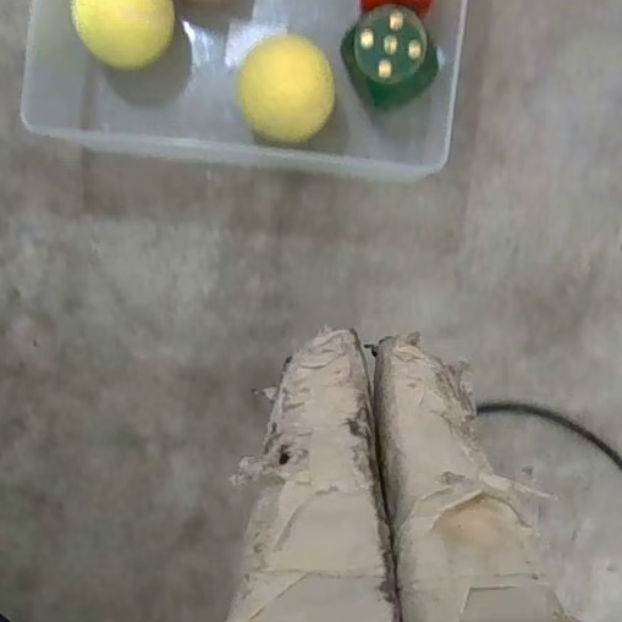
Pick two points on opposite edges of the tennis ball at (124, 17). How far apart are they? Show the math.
True span ~ 6.5 cm
Edge pixels: (72, 17), (174, 17)
Apparent span = 174 - 72 = 102 px
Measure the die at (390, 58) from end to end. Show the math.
True span ~ 6.0 cm
Edge pixels: (366, 12), (412, 100)
Apparent span = sqrt((412 - 366)**2 + (100 - 12)**2) = 99 px
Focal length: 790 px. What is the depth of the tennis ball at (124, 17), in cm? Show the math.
Distance from the camera = focal length * true span / apparent span = 790 * 6.5 / 102 = 50.3 cm
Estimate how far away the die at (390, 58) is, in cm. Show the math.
Distance from the camera = focal length * true span / apparent span = 790 * 6.0 / 99 = 47.9 cm
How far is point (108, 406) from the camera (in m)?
0.573
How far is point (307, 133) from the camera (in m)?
0.514
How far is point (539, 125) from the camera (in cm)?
54.0
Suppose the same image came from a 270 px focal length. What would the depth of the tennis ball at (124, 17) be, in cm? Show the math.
Distance from the camera = focal length * true span / apparent span = 270 * 6.5 / 102 = 17.2 cm
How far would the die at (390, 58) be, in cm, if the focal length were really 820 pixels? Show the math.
Distance from the camera = focal length * true span / apparent span = 820 * 6.0 / 99 = 49.7 cm
